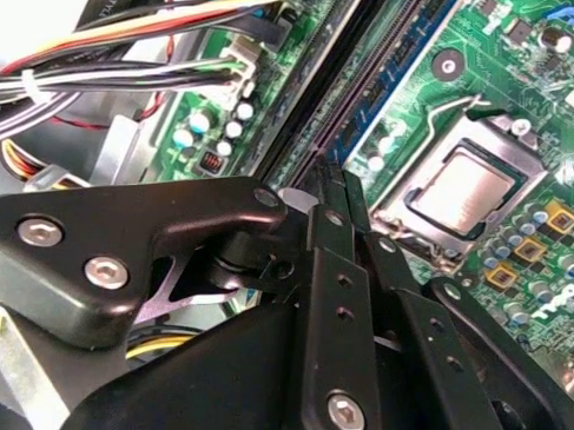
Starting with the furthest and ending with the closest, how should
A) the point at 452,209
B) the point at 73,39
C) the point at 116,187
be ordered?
1. the point at 452,209
2. the point at 73,39
3. the point at 116,187

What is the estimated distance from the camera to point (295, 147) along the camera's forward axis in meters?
0.187

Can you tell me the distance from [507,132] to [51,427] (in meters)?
0.176

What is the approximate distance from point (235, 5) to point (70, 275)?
86mm

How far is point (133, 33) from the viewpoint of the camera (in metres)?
0.121

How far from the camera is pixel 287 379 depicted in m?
0.075

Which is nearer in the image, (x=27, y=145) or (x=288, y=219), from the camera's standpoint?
(x=288, y=219)

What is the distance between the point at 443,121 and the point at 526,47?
0.038m

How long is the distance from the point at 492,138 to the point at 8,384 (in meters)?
0.172

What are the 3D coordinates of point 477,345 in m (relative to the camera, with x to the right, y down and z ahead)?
(0.045, 0.031, 0.109)

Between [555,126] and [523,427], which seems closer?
[523,427]

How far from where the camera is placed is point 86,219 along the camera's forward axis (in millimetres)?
84

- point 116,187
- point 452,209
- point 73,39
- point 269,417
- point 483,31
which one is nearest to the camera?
point 269,417

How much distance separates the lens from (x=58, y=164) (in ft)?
0.719

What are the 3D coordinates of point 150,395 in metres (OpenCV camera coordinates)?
(-0.019, 0.025, 0.064)

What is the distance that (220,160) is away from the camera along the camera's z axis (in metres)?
0.190

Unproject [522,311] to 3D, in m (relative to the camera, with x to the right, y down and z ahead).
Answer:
(0.115, 0.047, 0.224)

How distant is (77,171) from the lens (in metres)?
0.221

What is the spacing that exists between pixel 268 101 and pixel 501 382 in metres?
0.122

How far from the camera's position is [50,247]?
0.246ft

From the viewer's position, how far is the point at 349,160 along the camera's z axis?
189 millimetres

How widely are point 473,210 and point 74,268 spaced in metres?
0.167

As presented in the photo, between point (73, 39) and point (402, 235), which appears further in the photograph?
point (402, 235)
